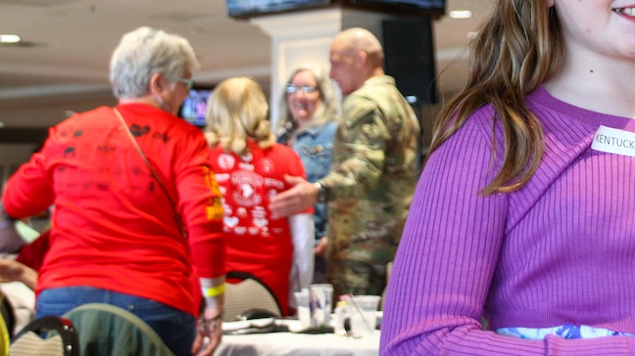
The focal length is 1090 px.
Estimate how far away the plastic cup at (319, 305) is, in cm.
371.5
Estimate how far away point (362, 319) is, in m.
3.545
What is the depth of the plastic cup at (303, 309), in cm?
373.4
